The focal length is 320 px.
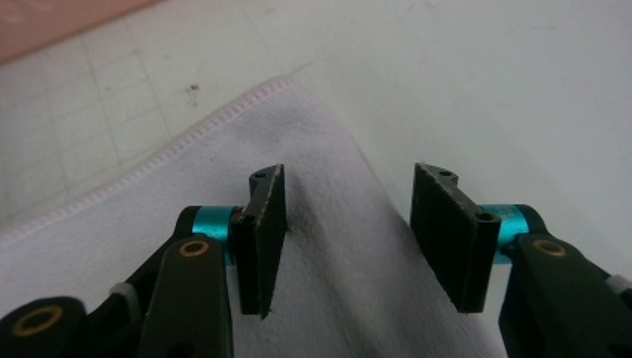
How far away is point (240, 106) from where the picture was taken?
10.9 cm

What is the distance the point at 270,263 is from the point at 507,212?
5.6cm

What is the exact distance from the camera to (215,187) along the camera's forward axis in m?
0.10

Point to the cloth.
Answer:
[336, 299]

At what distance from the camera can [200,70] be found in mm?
151

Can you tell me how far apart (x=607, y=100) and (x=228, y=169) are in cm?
14.4

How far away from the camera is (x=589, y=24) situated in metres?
0.14

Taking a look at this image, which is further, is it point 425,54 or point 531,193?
point 425,54

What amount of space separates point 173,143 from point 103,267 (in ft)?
0.14

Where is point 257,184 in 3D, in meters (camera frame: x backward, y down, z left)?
(-0.087, 0.001, 0.015)

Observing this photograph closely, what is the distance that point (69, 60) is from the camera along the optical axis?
6.28 inches

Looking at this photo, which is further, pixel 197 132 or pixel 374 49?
pixel 374 49

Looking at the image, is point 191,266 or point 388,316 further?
point 388,316

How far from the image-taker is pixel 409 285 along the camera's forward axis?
0.338 feet

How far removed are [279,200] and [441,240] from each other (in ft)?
0.14

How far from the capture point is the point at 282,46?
0.497 ft

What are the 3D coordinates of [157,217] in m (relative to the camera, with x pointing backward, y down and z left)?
(-0.101, 0.012, 0.049)

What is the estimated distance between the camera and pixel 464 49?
0.14 meters
